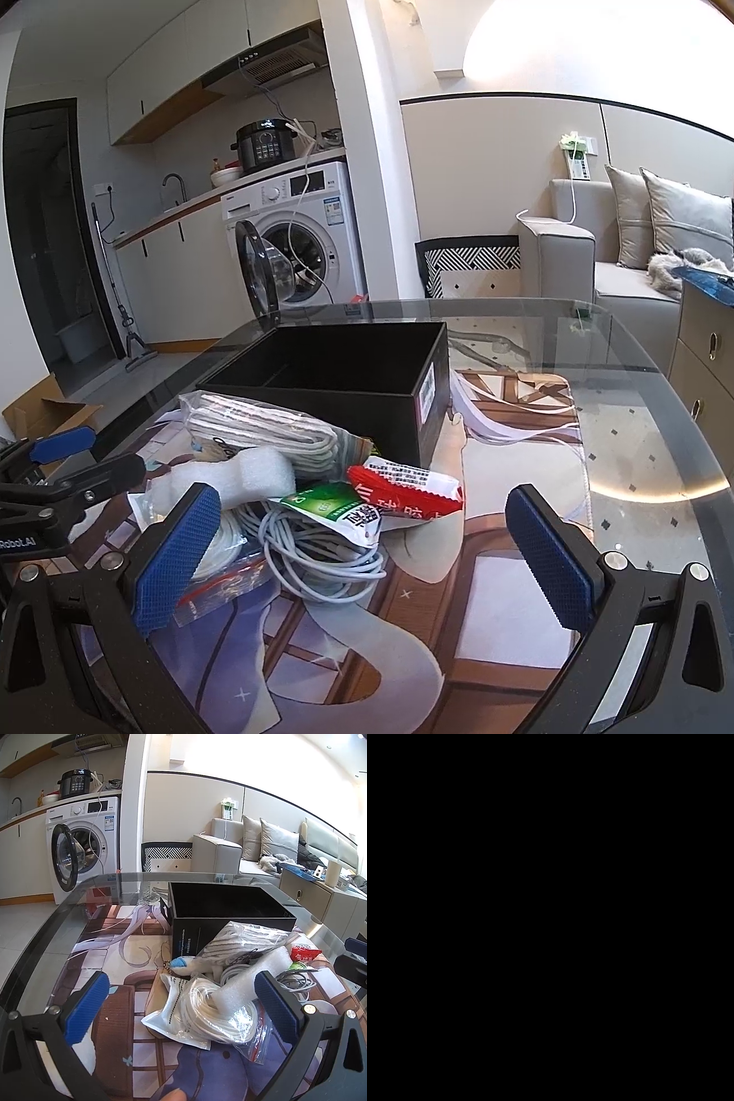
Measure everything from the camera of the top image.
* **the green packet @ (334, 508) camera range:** 0.159 metres
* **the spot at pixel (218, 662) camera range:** 0.116 metres
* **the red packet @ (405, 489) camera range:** 0.157 metres
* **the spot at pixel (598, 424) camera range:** 0.243 metres
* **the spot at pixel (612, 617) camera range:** 0.041 metres
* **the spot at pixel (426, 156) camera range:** 1.503 metres
